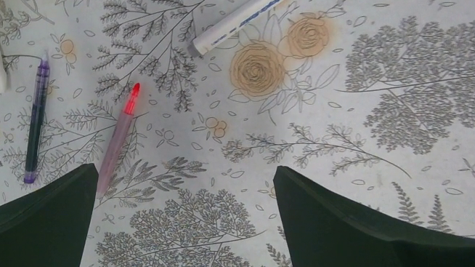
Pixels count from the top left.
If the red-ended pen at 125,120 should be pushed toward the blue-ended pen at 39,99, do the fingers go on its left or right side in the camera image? Right
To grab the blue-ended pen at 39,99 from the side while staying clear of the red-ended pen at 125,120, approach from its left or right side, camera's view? Left
